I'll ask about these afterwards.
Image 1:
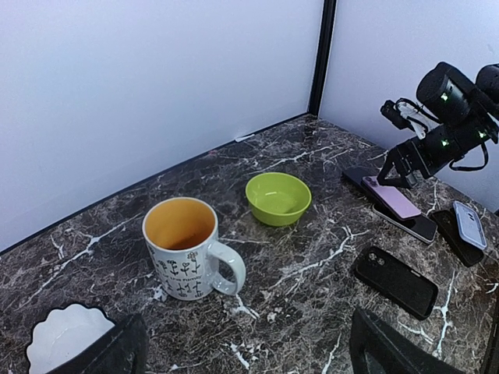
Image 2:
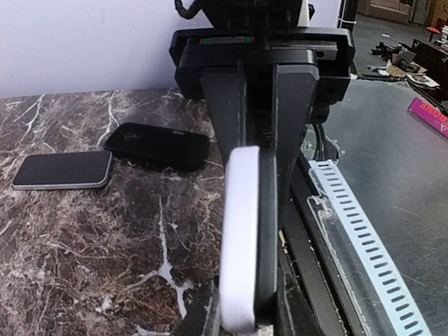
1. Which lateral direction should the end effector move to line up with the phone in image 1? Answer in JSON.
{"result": "right"}
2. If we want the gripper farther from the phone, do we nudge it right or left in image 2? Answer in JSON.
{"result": "right"}
